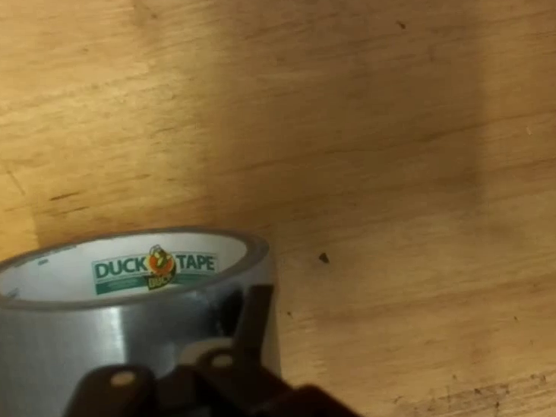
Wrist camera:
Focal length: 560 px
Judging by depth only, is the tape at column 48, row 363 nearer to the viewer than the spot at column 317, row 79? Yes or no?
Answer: yes
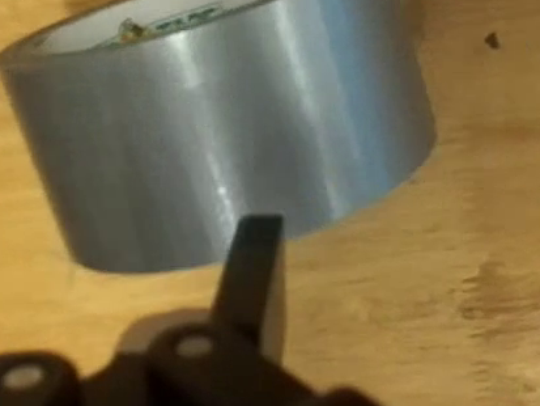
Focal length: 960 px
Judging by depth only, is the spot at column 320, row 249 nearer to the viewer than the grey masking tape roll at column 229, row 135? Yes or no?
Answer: no
